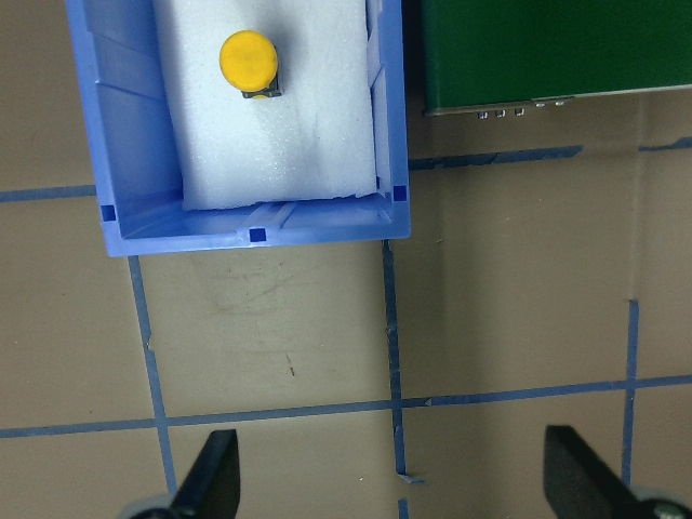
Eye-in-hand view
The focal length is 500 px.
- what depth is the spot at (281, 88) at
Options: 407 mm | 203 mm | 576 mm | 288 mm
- 407 mm
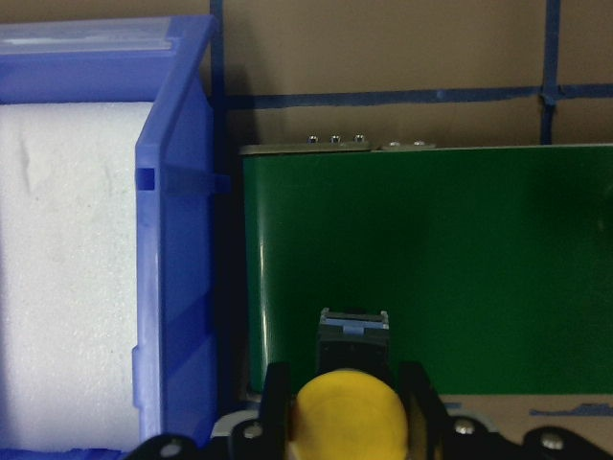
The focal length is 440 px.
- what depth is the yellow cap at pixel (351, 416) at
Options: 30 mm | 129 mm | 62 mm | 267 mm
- 129 mm
